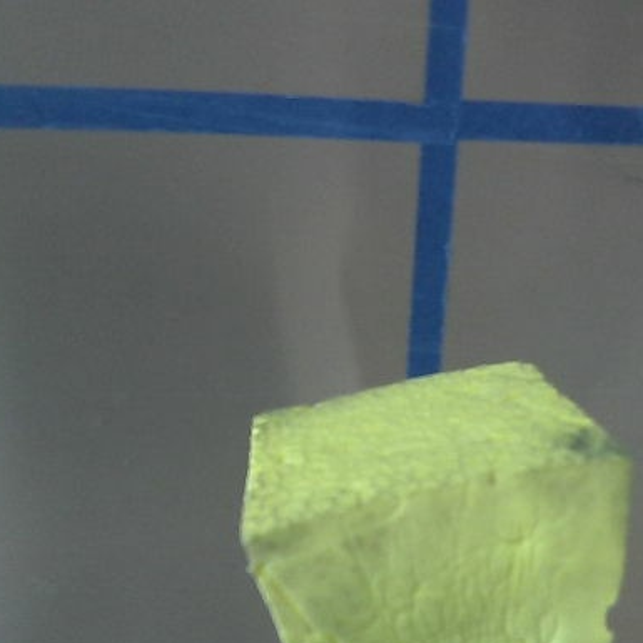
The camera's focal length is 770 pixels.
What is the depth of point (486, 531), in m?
0.11
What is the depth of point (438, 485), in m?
0.11
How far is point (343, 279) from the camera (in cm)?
21.2
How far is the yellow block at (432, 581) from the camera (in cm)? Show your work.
Physical span: about 5.4 cm
Edges: (256, 581), (618, 581)
Span in the image = 618 - 256 = 362 px
Distance = focal length * physical span / span in the image = 770 * 5.4 / 362 = 11.5 cm
